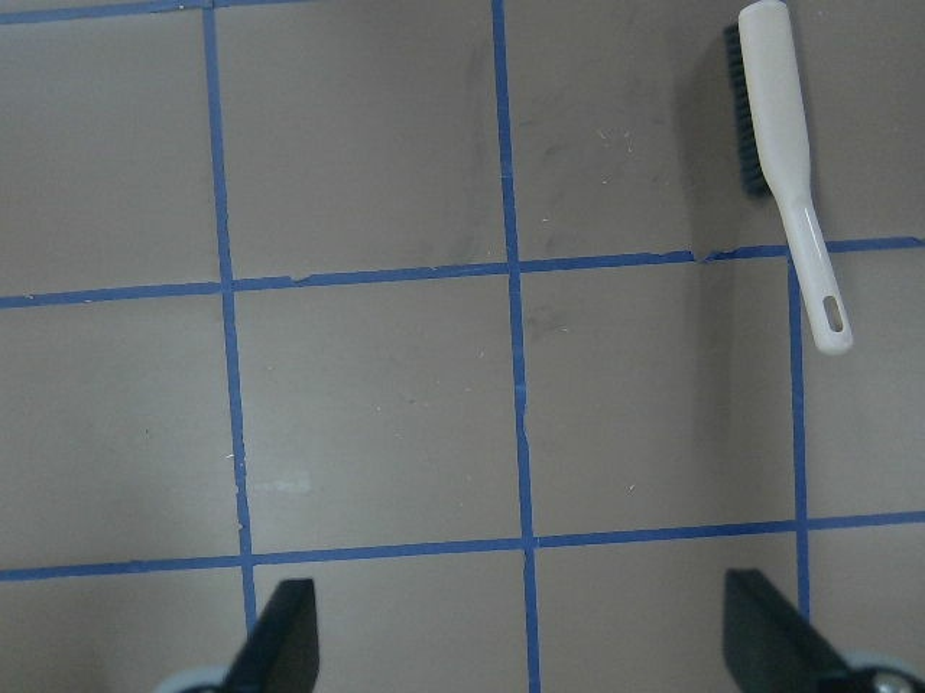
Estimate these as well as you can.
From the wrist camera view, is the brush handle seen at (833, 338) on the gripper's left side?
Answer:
nope
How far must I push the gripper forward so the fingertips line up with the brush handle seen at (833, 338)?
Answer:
around 32.3 cm
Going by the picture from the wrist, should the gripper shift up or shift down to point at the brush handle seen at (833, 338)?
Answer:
up
